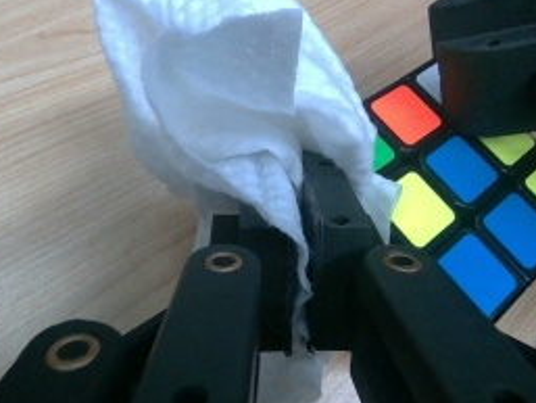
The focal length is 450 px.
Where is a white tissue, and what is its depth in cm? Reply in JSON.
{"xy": [232, 78], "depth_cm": 7.9}
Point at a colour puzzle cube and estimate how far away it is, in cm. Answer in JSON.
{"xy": [493, 207], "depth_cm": 10.4}
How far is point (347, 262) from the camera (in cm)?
7.4
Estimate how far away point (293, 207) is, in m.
0.080
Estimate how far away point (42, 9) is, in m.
0.181
